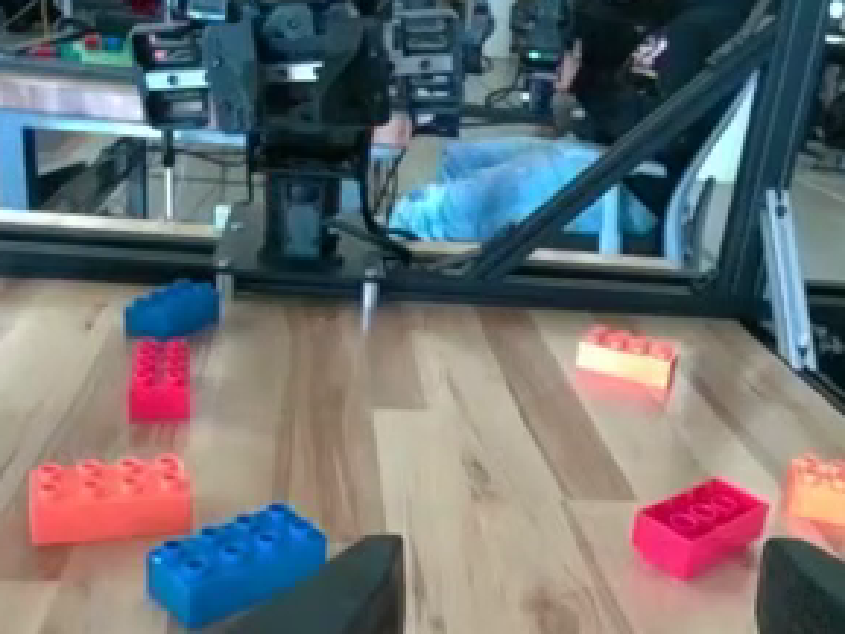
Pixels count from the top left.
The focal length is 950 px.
If a person looks straight into the lens, is the orange block at (100, 501) on their right side relative to the red block at (703, 524)?
Answer:
Yes.
Would pushing the orange block at (100, 501) away from the blue block at (244, 559) send it rightward in this image?
Answer:
No.
If someone said the blue block at (244, 559) is to the right of the red block at (703, 524) in this photo, would they be right?
Answer:
No.
